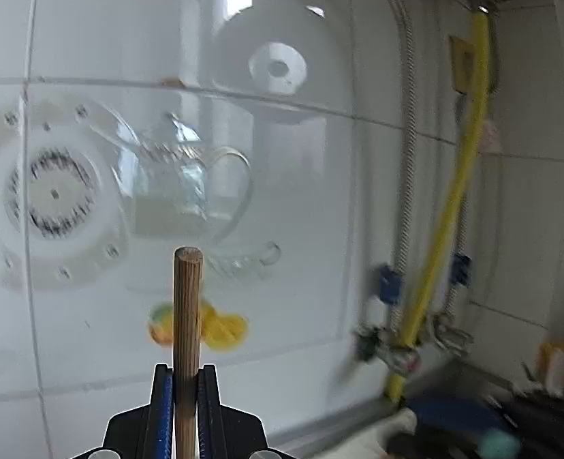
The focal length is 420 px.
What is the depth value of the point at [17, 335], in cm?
roughly 26.8 cm
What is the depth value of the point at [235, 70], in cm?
roughly 35.8 cm
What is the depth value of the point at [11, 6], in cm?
roughly 23.5 cm
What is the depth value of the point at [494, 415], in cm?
roughly 21.4 cm
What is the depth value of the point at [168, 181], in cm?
roughly 33.2 cm
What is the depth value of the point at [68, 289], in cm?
roughly 29.1 cm
